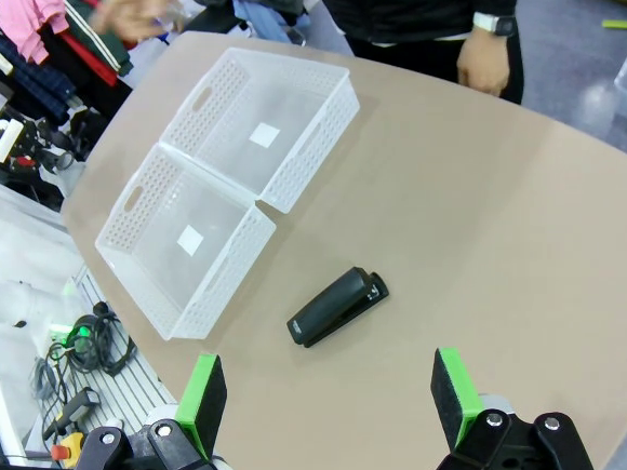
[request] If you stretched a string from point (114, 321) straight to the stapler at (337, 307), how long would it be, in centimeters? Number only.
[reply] 68.0
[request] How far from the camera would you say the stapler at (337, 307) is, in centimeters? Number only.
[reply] 41.9
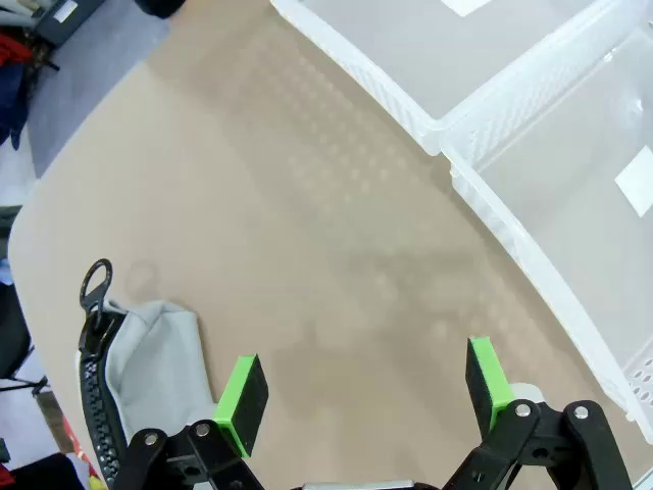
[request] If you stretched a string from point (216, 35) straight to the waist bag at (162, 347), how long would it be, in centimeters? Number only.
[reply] 28.4
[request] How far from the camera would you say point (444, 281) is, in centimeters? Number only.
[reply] 23.4
